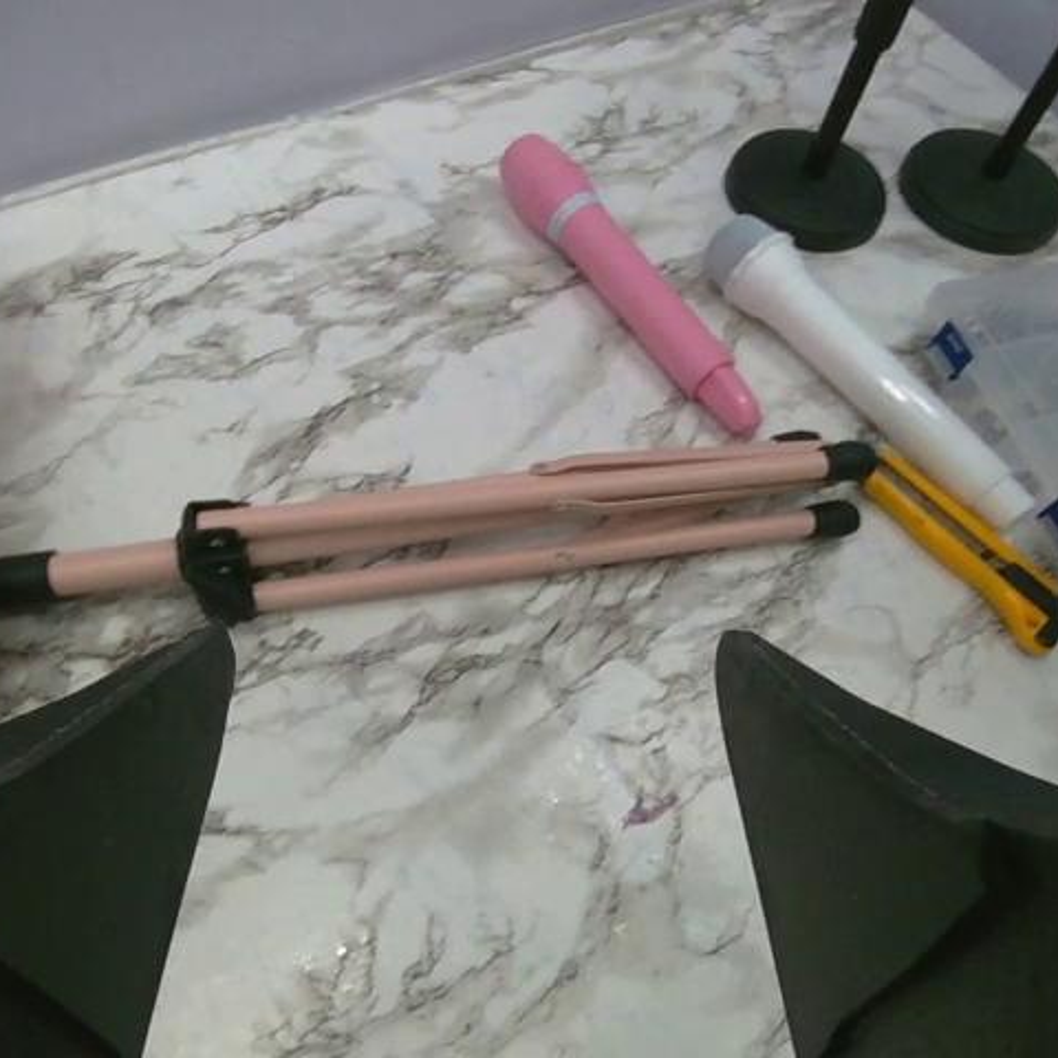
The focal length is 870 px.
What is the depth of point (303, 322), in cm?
50.1
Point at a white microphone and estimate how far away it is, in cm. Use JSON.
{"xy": [757, 270], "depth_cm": 49.8}
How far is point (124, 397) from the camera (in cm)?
46.6
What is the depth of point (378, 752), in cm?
38.3
